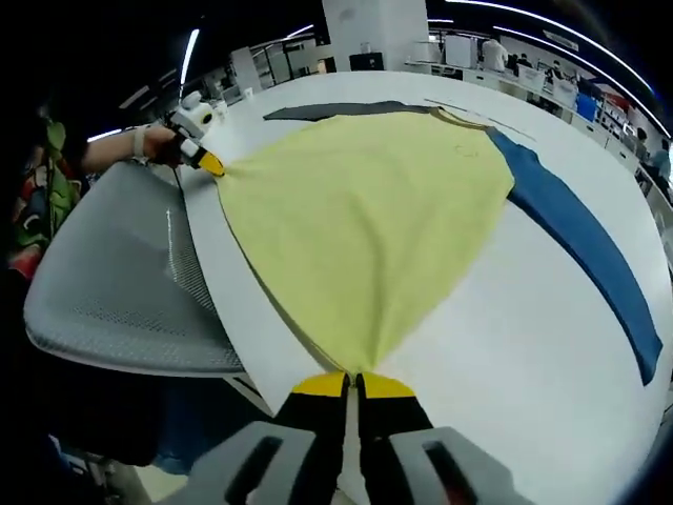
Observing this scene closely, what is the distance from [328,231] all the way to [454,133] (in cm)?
26.4

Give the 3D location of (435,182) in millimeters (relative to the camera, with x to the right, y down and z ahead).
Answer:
(85, -86, 197)

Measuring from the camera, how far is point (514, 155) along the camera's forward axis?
22.2 cm

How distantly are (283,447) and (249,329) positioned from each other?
110mm

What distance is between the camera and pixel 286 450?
0.04m

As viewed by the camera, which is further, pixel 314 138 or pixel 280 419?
pixel 314 138

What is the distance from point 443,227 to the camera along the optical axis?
6.44 inches

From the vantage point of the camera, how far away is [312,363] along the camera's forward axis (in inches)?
4.81

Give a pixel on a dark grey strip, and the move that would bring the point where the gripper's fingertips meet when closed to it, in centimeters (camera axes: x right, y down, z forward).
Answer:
(337, 110), offset (-4.1, -39.7, 26.2)

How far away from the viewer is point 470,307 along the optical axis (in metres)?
0.13

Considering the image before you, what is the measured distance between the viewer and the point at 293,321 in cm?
14.0

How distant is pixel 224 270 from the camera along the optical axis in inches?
6.93

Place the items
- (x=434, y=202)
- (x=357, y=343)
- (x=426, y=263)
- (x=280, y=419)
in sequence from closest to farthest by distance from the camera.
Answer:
(x=280, y=419)
(x=357, y=343)
(x=426, y=263)
(x=434, y=202)

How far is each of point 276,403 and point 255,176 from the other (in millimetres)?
273

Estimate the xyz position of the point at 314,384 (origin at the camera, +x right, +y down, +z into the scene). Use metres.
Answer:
(-0.016, 0.053, 0.092)

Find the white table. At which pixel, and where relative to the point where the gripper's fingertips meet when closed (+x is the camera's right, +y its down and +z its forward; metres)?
(527,347), offset (0.102, -0.005, -0.025)

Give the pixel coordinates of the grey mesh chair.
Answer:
[117,284]

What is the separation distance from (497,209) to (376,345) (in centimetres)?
16.5

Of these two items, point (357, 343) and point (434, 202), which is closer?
point (357, 343)

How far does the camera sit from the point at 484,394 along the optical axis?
3.72 inches

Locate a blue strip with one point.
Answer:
(588,246)
